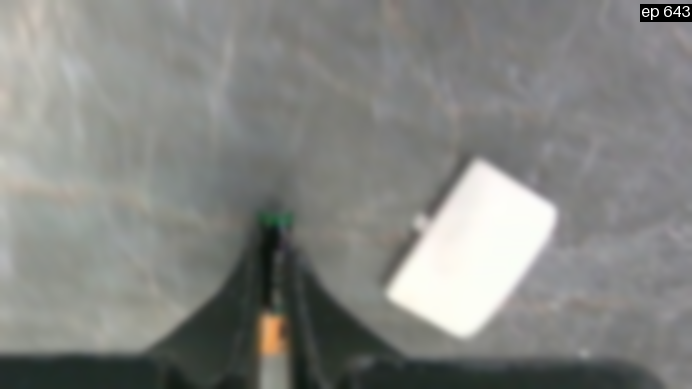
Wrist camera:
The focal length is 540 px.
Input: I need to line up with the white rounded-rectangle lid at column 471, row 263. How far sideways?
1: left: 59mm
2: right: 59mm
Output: 2: right: 59mm
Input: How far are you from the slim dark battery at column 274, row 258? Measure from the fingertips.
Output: 14mm
